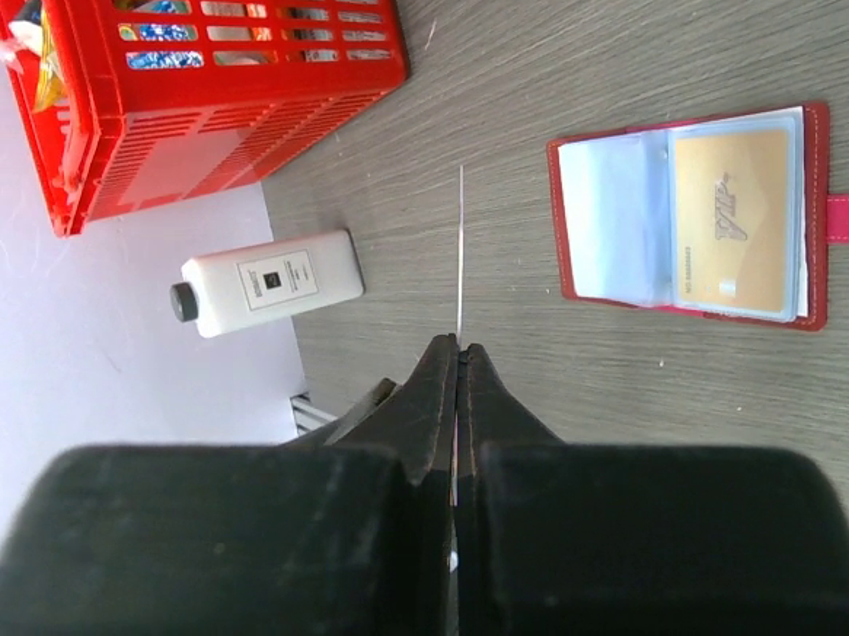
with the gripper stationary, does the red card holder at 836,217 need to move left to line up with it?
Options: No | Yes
Yes
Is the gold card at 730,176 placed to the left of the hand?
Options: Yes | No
No
